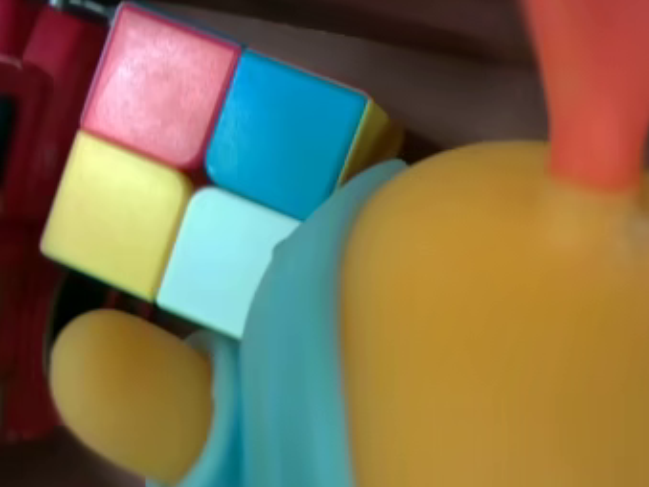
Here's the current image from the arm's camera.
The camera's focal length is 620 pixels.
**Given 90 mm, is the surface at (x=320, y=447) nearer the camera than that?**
yes

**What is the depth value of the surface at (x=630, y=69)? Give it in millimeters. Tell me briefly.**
I'd say 62 mm.

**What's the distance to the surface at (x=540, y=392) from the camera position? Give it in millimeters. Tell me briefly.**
Roughly 58 mm from the viewpoint.

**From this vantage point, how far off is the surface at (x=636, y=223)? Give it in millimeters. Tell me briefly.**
64 mm from the camera.

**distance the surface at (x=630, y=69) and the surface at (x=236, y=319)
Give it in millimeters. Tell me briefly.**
Around 77 mm.

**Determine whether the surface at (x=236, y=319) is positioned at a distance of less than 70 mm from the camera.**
no

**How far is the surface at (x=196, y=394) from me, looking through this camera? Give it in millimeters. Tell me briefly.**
77 mm, roughly.

